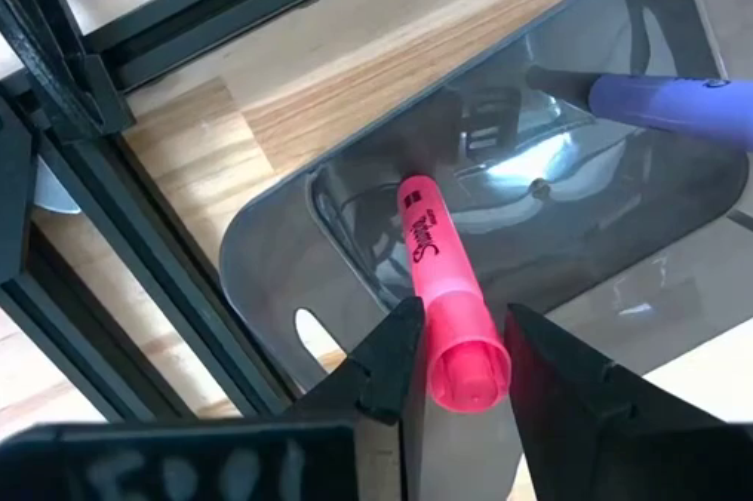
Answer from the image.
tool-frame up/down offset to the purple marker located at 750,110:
up: 2 inches
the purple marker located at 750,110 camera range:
4 inches
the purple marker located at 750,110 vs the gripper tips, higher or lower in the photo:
higher
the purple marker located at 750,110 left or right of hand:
right
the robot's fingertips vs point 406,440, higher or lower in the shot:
higher
